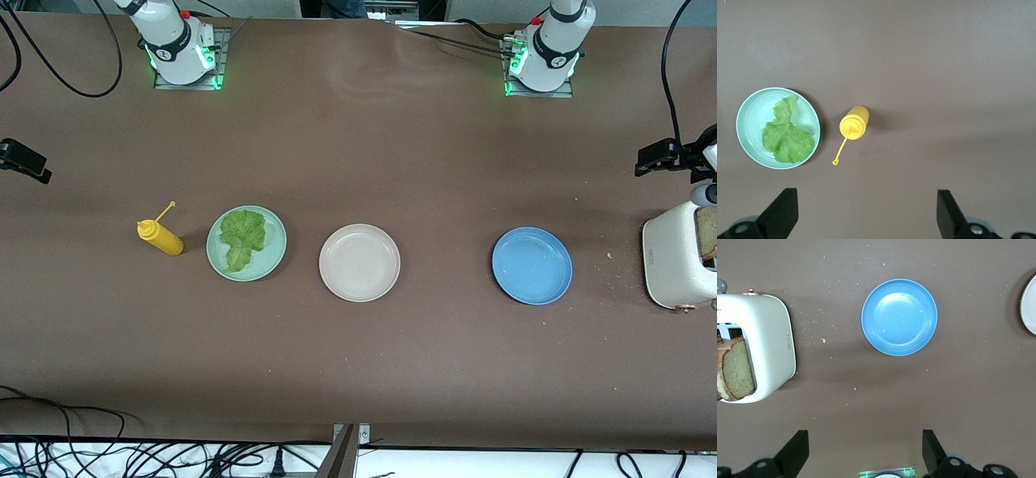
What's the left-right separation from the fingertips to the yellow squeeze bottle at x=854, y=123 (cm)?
About 4.2 cm left.

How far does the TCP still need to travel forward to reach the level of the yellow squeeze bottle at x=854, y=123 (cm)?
Around 26.5 cm to go.

